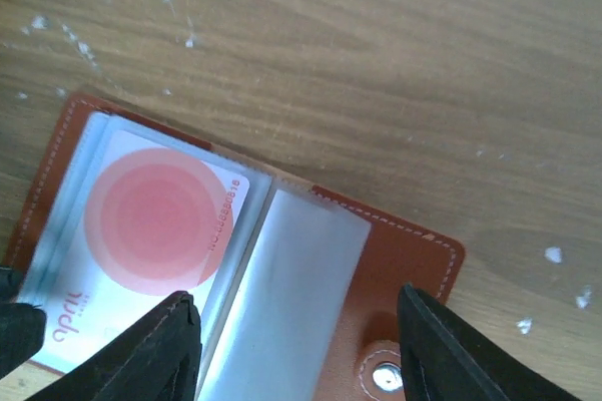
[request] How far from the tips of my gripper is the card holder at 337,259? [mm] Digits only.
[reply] 46
